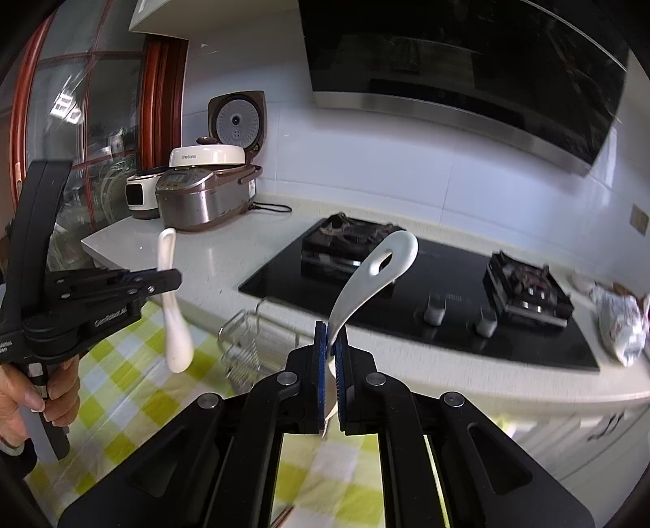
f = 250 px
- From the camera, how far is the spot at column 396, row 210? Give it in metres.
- 0.80 m
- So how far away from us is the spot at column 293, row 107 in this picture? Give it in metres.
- 0.74 m
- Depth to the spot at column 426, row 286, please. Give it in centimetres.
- 50 cm
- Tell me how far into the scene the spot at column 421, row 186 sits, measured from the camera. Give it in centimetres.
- 73 cm
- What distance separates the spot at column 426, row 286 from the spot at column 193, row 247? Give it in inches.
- 22 in
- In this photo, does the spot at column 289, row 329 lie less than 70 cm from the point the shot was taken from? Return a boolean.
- True
